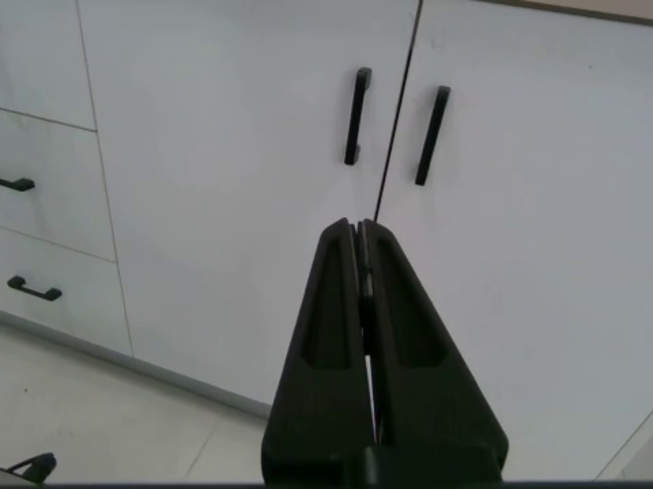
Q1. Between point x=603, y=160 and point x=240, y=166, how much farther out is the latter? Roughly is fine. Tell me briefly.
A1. It's 0.12 meters deeper.

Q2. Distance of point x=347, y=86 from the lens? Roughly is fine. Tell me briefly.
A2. Close to 0.49 meters.

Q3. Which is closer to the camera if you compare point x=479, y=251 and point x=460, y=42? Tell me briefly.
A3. Closer: point x=460, y=42

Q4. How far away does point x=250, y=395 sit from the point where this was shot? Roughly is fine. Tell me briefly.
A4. 0.83 meters or so.

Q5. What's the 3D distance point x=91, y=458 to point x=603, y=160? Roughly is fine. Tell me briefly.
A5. The distance is about 0.86 meters.

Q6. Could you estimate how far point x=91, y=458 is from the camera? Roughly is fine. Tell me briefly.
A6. It's 0.73 meters away.

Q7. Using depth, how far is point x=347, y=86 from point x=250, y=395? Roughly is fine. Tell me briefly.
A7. 0.60 meters or so.

